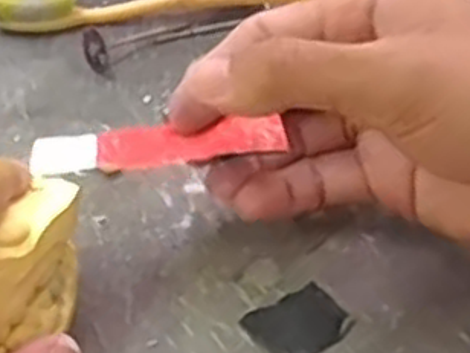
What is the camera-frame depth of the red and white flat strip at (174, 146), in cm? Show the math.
Edges: (28, 160), (286, 132)
Physical span parallel to the image plane ≈ 7.7 cm
Apparent span = √((286 - 28)² + (160 - 132)²) = 260 px
Focal length ≈ 980 px
Distance = focal length × physical span / apparent span = 980 × 7.7 / 260 = 29.0 cm
